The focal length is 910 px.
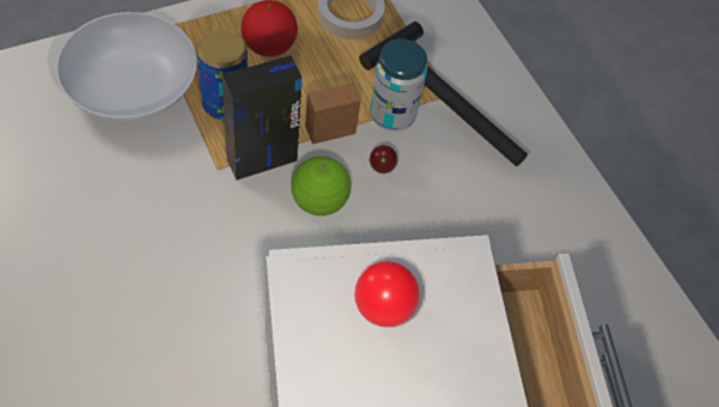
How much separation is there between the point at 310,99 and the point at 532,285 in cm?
39.2

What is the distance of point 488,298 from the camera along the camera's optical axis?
96.8 cm

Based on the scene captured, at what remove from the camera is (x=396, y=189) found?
125.8 cm

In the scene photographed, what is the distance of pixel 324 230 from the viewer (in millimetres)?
1213

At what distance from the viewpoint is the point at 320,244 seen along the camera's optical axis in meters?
1.201

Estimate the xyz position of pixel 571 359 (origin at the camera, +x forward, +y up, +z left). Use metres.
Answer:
(0.986, -0.168, -0.228)

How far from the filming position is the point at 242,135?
45.63 inches

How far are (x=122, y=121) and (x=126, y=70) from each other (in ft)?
0.376

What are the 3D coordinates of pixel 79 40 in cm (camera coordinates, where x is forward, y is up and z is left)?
(130.0, 23.4, 40.0)

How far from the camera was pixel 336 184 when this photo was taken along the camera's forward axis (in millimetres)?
1174

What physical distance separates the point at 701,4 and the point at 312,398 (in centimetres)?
189.2

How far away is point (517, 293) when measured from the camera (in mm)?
1071

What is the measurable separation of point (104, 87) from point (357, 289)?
0.585m

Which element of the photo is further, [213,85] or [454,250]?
[213,85]

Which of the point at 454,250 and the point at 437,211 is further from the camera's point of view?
the point at 437,211

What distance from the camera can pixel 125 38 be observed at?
1.332 m

